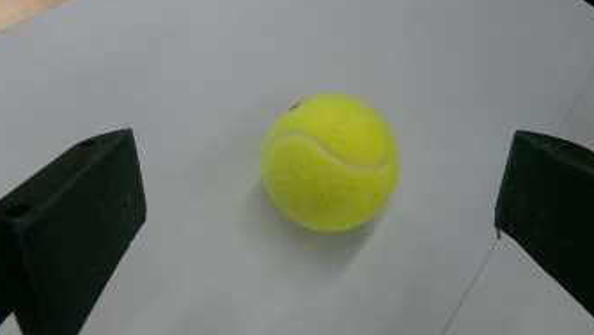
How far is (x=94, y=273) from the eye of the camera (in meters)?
0.07

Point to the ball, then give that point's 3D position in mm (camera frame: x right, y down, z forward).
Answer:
(328, 162), at (13, -2, 163)

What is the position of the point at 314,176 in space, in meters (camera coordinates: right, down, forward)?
(0.008, 0.004, 0.164)

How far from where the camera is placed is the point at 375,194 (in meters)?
0.17

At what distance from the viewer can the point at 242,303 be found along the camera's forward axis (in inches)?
7.17

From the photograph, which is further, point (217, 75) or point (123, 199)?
point (217, 75)

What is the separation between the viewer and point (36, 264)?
59 mm

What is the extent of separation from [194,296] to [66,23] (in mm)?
183

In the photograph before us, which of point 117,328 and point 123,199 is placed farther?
point 117,328

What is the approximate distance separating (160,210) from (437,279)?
153 mm

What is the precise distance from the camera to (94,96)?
0.22 m

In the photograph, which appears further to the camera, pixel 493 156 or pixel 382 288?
pixel 493 156

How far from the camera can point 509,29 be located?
1.079 feet

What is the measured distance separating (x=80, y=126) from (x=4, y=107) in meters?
0.04

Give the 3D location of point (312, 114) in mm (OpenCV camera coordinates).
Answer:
(7, -23, 171)

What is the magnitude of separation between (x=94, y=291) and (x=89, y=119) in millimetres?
163

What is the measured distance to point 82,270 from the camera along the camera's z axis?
0.07 m

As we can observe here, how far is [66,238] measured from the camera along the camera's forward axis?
66 mm
